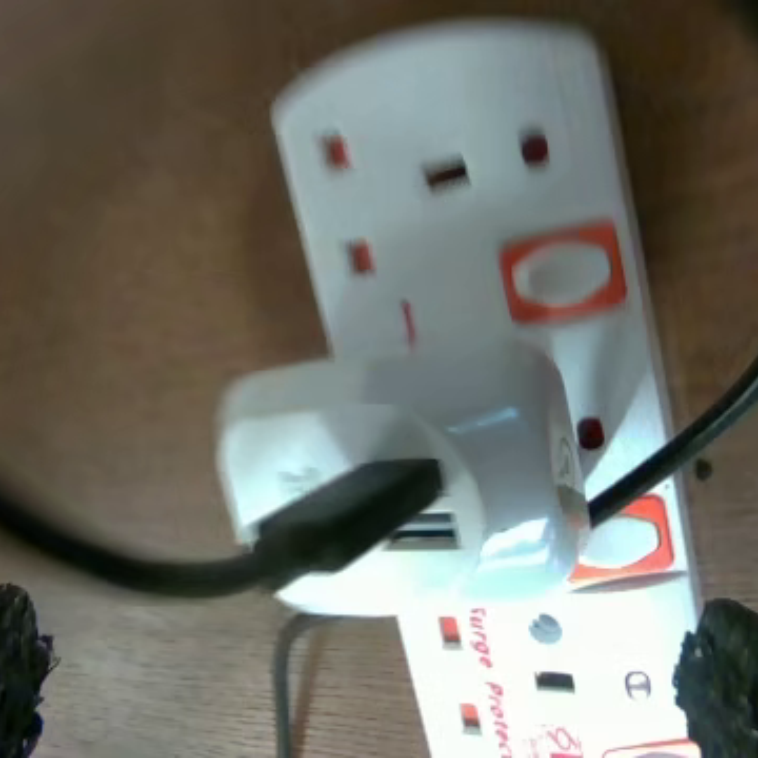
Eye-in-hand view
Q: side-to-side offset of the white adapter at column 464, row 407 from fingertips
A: 1.5 centimeters to the right.
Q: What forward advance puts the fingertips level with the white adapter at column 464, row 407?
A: About 2.5 centimeters.
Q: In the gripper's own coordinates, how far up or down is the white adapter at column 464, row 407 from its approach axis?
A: 2.2 centimeters up.
